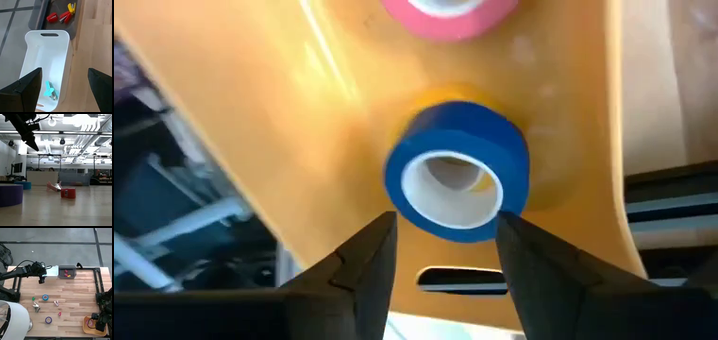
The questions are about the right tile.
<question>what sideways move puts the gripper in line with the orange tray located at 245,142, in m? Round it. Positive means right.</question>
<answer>-0.08</answer>
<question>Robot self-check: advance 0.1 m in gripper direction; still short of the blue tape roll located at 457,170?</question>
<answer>no</answer>
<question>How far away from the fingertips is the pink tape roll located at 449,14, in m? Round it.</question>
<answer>0.08</answer>
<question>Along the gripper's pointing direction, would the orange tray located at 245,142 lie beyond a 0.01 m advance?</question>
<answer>yes</answer>
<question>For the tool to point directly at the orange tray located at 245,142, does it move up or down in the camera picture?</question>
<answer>up</answer>
